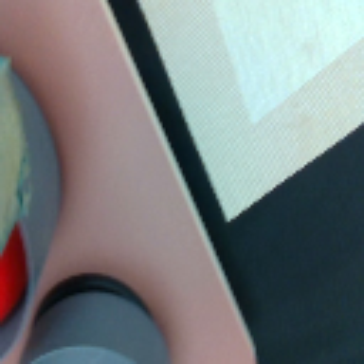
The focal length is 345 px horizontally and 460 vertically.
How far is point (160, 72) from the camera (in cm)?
23.6
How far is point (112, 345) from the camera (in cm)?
23.3
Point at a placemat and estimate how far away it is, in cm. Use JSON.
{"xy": [271, 72], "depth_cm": 23.2}
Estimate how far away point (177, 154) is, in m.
0.254
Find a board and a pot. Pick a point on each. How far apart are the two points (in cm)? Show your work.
Board: pixel (143, 171), depth: about 25.3 cm
Pot: pixel (92, 319), depth: about 24.3 cm
Gap across the image: about 8.5 cm
Depth gap = 25.3 - 24.3 = 1.0 cm
Distance = sqrt(gap across the image^2 + depth gap^2) = sqrt(8.5^2 + 1.0^2) = 8.6 cm
